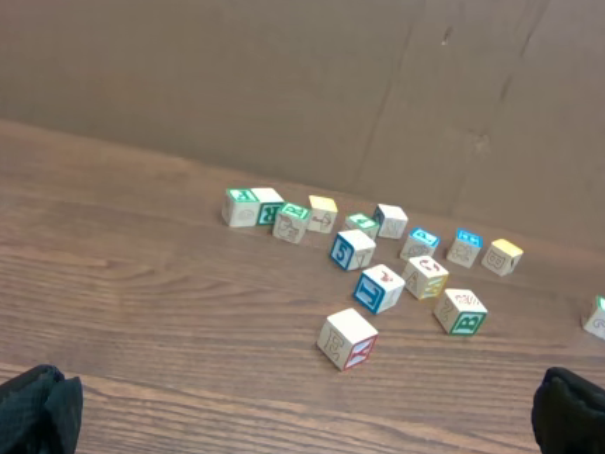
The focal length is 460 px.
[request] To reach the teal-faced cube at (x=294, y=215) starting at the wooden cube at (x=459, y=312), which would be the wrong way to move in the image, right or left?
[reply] right
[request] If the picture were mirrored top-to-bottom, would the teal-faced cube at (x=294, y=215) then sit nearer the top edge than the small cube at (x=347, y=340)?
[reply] no
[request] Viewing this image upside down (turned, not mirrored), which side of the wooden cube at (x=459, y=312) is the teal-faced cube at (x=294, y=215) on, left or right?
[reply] right
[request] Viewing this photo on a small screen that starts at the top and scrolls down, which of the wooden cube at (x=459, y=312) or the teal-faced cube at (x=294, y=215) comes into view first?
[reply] the teal-faced cube
